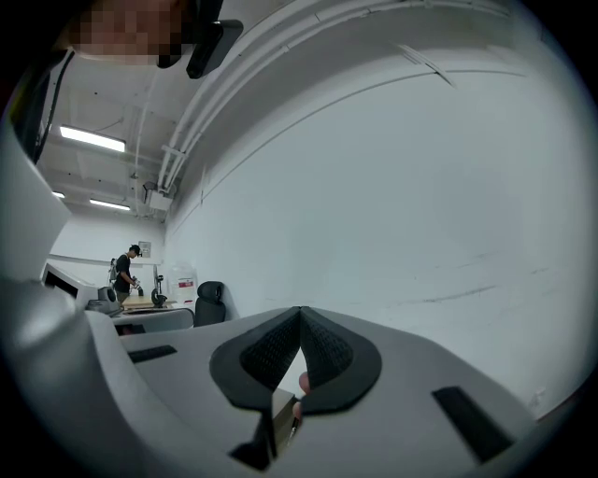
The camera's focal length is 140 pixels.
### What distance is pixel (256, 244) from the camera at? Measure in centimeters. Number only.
88

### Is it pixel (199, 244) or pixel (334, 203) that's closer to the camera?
pixel (334, 203)

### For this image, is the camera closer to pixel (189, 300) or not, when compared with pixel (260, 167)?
No.

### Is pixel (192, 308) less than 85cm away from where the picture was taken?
No.

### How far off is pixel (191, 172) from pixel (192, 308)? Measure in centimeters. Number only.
265

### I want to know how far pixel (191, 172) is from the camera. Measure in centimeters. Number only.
238

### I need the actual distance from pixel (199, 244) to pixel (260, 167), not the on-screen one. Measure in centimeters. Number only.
122

